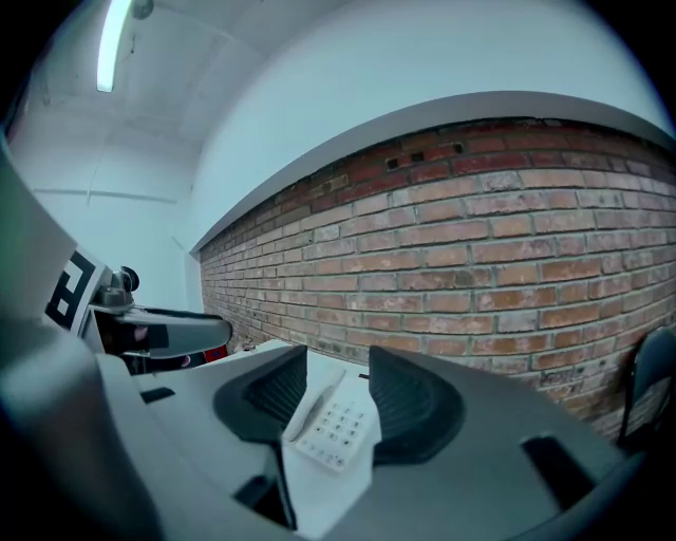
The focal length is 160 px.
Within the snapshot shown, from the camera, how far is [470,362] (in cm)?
30.0

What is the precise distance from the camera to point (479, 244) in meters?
0.302

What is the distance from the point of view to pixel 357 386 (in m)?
0.291

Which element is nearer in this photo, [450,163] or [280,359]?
[280,359]

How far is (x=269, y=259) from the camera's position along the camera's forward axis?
0.730 meters

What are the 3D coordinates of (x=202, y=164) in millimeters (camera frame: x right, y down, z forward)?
(-1678, -1286, 1414)

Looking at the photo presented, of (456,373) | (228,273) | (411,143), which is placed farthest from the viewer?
(228,273)

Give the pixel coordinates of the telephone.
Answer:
[333,424]

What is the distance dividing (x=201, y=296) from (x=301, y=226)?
1948 millimetres

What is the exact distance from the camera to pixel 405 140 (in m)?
0.381

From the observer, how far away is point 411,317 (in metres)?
0.391

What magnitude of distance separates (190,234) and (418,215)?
2.239 meters

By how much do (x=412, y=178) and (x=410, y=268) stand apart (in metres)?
0.250

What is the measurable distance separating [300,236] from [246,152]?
54.7 cm

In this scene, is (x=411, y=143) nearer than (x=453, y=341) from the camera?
No

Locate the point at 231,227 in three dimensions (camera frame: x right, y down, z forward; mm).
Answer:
(-757, -288, 1005)

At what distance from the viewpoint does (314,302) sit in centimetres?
57.5

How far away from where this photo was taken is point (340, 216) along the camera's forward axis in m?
0.510
